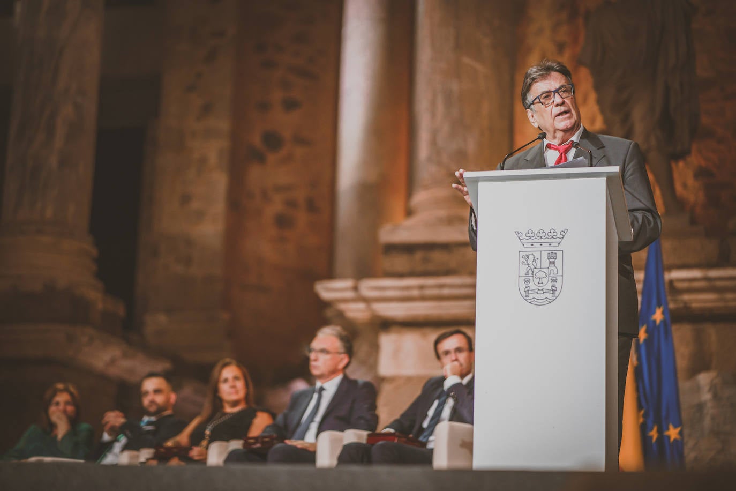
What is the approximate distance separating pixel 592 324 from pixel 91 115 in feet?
40.4

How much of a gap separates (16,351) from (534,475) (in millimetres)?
11294

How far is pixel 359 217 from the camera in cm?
1717

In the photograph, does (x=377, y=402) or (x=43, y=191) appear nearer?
(x=377, y=402)

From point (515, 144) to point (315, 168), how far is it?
6.26 meters

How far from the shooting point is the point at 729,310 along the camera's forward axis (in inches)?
479

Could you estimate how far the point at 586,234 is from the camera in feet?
17.6

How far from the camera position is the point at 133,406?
57.3ft

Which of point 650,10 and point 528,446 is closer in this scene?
point 528,446

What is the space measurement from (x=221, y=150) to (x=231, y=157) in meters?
0.27

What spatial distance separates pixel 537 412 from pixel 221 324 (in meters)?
14.8

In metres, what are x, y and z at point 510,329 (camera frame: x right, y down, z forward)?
(0.36, 0.21, 5.34)

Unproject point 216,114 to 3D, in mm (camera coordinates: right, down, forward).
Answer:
(-1505, -1297, 21141)

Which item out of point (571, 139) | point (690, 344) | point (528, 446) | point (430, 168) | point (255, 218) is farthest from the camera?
point (255, 218)

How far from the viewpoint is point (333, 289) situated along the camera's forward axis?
45.9ft

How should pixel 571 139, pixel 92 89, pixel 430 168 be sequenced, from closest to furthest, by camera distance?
pixel 571 139
pixel 430 168
pixel 92 89

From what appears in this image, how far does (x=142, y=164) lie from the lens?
82.0 ft

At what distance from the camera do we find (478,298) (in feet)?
17.7

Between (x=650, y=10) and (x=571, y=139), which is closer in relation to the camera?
(x=571, y=139)

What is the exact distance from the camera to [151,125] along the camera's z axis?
2344 cm

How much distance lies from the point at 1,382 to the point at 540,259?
33.8ft

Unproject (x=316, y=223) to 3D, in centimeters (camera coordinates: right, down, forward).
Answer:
(-52, -22, 2147)

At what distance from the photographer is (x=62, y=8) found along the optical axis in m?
17.2
